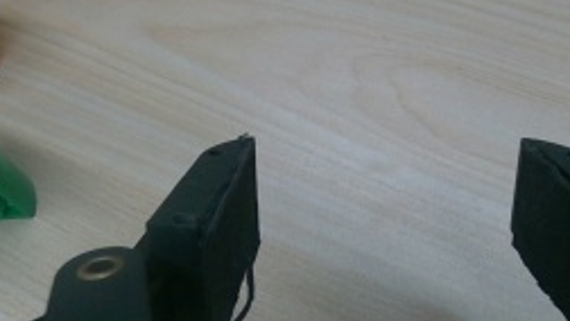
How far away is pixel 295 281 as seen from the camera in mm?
130

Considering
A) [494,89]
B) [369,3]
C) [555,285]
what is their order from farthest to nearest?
1. [369,3]
2. [494,89]
3. [555,285]

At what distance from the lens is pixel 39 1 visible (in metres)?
0.194

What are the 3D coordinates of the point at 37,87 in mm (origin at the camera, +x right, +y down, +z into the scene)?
(-81, -25, 171)

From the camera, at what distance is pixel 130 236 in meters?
0.141

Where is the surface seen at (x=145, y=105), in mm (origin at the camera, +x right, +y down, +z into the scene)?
(-44, -18, 164)

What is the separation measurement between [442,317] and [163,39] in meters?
0.129

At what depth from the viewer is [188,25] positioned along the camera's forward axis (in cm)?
18.1

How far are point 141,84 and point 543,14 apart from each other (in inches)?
5.75

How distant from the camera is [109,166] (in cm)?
15.3

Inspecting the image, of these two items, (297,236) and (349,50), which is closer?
(297,236)

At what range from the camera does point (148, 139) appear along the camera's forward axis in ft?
0.515

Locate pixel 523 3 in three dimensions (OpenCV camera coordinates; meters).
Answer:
(0.091, -0.060, 0.175)

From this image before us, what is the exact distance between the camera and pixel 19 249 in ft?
0.466

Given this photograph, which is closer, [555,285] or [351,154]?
[555,285]

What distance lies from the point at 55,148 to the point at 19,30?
57 millimetres

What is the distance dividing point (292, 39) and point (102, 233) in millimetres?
88

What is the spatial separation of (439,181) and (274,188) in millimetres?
48

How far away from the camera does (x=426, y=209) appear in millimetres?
136

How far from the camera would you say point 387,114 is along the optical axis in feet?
0.505

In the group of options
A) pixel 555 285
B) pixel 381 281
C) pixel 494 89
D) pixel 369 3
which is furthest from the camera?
pixel 369 3

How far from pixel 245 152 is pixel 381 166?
2.48 inches

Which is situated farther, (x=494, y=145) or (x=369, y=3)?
(x=369, y=3)
